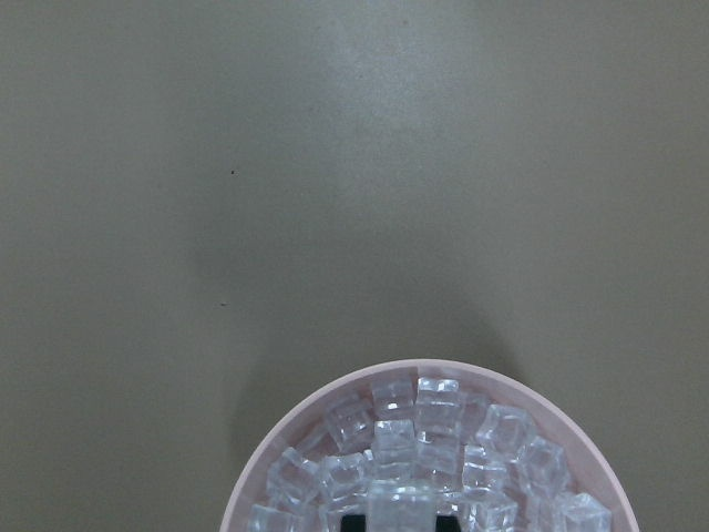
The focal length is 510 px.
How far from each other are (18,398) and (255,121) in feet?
0.837

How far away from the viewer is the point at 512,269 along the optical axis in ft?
1.173

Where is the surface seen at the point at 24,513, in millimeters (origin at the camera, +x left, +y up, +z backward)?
(220, -165, -338)

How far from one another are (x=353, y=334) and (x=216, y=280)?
104 millimetres

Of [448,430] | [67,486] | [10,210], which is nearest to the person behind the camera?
[448,430]

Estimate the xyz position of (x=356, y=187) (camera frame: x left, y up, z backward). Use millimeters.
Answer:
(0, 55, -370)

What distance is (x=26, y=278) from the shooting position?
365 millimetres

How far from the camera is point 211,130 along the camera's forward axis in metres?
0.380

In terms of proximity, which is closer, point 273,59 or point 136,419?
point 136,419

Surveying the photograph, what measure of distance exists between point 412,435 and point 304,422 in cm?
5.9

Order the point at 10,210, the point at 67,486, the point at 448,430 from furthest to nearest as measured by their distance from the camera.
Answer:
the point at 10,210, the point at 67,486, the point at 448,430

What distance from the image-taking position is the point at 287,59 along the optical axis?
389mm

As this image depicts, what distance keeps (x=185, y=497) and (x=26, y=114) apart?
30.4 centimetres

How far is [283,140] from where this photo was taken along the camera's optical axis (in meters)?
0.378

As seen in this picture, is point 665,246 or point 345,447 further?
point 665,246

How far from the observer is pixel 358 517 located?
0.494 feet

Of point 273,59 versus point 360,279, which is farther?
point 273,59

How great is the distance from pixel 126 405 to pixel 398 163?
0.830ft

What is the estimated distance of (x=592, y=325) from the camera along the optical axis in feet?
1.148

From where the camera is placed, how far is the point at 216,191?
372 mm

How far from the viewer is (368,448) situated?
0.286 metres

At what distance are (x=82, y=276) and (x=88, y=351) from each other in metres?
0.054

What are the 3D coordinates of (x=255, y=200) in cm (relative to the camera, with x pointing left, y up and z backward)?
(7.3, 4.7, -37.0)
